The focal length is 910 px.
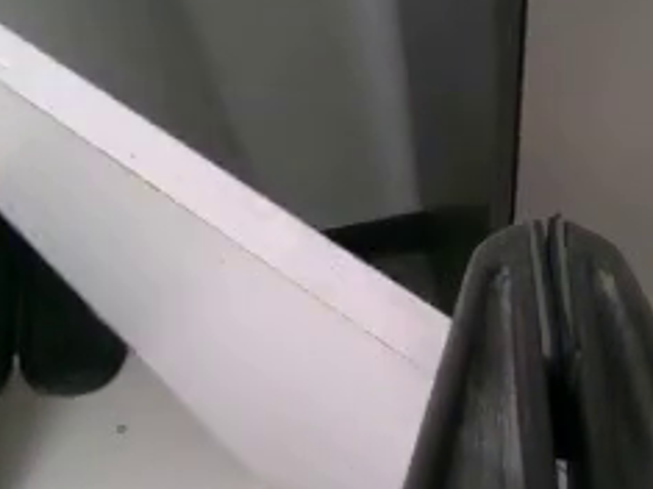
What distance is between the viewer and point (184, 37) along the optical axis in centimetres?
76.2

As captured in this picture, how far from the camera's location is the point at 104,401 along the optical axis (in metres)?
0.923

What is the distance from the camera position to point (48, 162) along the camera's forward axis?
0.252 meters

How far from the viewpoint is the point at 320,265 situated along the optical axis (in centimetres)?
18.0

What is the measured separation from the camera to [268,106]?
2.811 ft

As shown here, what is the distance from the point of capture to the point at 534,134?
408 mm

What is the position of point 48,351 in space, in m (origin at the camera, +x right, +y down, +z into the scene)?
(-0.193, 0.077, 0.686)

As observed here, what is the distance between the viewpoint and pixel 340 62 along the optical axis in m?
0.818

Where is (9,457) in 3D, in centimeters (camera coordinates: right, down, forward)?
(-29.5, 20.3, 91.6)

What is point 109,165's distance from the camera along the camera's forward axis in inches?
8.25

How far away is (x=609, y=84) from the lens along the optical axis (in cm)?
38.8

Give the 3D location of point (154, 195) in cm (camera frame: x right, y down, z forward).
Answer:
(-3.5, -1.0, 20.2)
